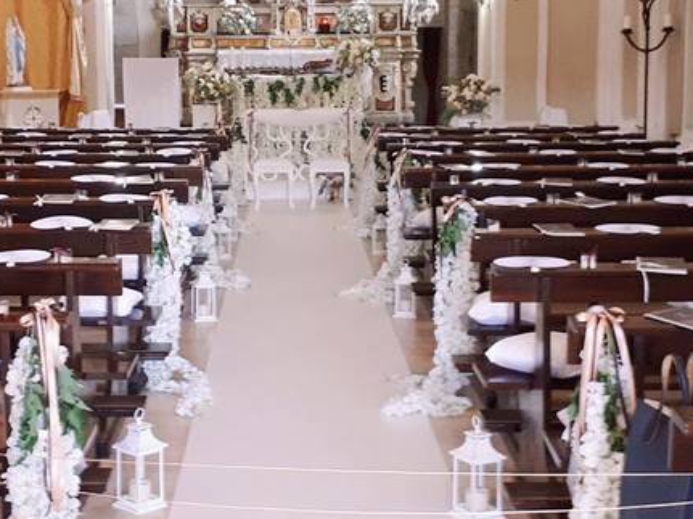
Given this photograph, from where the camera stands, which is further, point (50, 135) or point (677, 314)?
point (50, 135)

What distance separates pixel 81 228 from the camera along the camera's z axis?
5.85 meters

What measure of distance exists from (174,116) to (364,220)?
4.31m

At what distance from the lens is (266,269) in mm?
10189

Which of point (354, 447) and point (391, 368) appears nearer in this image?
point (354, 447)

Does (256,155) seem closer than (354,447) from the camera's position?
No

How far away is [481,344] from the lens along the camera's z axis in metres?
6.23

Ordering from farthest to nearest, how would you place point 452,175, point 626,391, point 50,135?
point 50,135, point 452,175, point 626,391

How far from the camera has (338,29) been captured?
20.2 m

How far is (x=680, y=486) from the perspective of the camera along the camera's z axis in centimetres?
307

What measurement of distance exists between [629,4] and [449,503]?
11.6m

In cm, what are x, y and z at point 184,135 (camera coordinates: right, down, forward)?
(-129, -99, 1204)

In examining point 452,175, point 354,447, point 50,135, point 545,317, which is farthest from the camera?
point 50,135

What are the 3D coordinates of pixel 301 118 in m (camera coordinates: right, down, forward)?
(-0.45, -1.41, 15.13)

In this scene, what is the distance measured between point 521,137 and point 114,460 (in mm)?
7141

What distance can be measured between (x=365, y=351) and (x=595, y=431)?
3.94 meters

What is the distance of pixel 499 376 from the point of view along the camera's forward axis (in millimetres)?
5330

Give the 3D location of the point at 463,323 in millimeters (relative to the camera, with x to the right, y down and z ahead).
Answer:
(474, 261, 6158)

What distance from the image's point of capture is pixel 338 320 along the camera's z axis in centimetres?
837

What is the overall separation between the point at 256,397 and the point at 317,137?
29.6 feet

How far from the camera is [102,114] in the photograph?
16.1 metres

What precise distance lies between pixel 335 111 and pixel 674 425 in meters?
12.5

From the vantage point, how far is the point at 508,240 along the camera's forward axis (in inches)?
223
